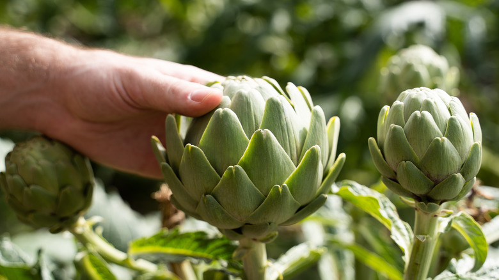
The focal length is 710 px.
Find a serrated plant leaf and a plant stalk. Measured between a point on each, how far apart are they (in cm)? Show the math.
Serrated plant leaf: at (183, 246), depth ≈ 49.4 cm
Plant stalk: at (107, 248), depth ≈ 52.0 cm
Offset across the image ≈ 5.8 cm
Depth offset = 52.0 - 49.4 = 2.6 cm
Total distance = sqrt(offset across the image^2 + depth offset^2) = sqrt(5.8^2 + 2.6^2) = 6.4 cm
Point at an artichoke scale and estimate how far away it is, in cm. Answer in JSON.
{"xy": [284, 126], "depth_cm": 41.9}
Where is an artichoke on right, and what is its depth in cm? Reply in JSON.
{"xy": [427, 146], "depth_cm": 39.9}
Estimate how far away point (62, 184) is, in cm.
49.0
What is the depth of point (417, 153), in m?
0.40
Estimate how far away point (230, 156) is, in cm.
41.4
